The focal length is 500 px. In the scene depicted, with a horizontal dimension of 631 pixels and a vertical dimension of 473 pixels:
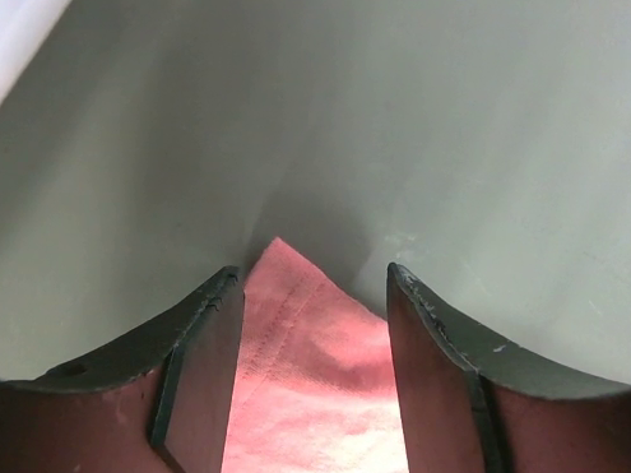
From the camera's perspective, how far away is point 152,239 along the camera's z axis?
0.15m

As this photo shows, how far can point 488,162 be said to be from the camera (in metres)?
0.16

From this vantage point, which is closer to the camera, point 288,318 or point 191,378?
point 191,378

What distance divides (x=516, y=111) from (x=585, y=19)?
0.04 meters

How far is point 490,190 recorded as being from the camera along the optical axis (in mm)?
166

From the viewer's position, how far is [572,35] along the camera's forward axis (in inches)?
6.26

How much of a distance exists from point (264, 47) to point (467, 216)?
0.09 m

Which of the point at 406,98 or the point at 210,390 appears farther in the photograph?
the point at 406,98

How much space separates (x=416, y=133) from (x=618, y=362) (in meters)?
0.12

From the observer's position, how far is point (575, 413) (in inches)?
1.82

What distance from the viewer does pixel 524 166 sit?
0.545 feet

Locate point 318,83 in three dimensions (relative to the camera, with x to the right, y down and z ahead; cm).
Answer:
(0.1, -4.6, 14.9)

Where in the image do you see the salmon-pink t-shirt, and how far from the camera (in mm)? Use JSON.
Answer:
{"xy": [304, 392], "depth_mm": 162}

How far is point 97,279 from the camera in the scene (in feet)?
0.49

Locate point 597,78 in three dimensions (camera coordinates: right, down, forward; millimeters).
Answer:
(94, -53, 164)

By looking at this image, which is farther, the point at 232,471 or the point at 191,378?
the point at 232,471

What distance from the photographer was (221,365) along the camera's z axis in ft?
0.38

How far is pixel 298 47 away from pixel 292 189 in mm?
42
